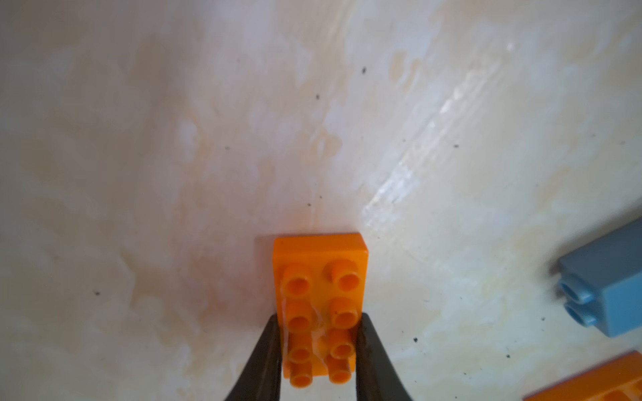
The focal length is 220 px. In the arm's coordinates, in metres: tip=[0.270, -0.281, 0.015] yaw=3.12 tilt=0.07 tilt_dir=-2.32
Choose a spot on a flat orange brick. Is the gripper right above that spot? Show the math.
Flat orange brick: at (321, 278)
Where the gripper would land: (316, 323)
Error right in the picture ≈ 0.001 m
Error up in the picture ≈ 0.033 m
Picture right, in the arm's axes = (cos(yaw), sin(yaw)) = (cos(3.12), sin(3.12)) = (-1.000, 0.022)
Picture up, in the arm's axes = (-sin(yaw), cos(yaw)) = (-0.022, -1.000)
Move = error right · picture right + error up · picture up = 0.001 · (-1.000, 0.022) + 0.033 · (-0.022, -1.000) = (-0.002, -0.033) m
Goal = tip + move = (0.270, -0.281) + (-0.002, -0.033) = (0.268, -0.314) m
Distance to move = √((-0.002)² + (-0.033)²) = 0.033 m
Lined up (within 0.02 m)? 0.033 ≥ 0.02, so no
